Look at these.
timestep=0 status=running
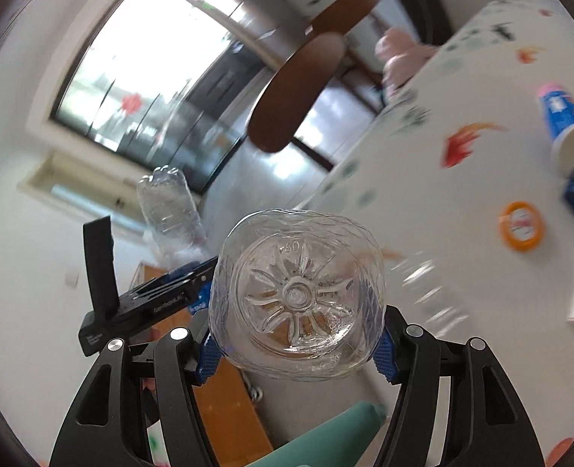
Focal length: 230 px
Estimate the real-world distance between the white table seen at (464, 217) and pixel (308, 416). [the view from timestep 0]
1.138 m
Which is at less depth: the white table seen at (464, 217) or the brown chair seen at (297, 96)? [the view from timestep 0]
the white table
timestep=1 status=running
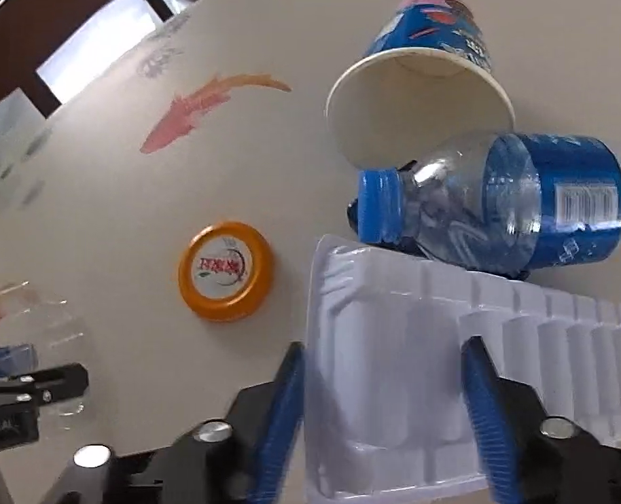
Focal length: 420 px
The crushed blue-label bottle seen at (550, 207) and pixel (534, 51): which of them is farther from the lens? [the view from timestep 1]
pixel (534, 51)
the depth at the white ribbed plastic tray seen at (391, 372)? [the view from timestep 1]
0.116 m
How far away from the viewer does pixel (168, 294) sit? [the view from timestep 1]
0.249 m
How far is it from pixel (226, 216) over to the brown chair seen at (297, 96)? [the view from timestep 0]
1.576 m
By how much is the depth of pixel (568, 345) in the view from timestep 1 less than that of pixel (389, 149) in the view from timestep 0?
0.161 m
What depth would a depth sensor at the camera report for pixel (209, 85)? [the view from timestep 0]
2.363 m
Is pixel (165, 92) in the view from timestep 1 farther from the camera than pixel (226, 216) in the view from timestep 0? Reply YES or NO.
NO
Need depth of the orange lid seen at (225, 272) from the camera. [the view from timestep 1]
0.241 m
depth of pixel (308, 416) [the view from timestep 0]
0.875 m
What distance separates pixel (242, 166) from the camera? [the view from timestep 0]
2.117 m
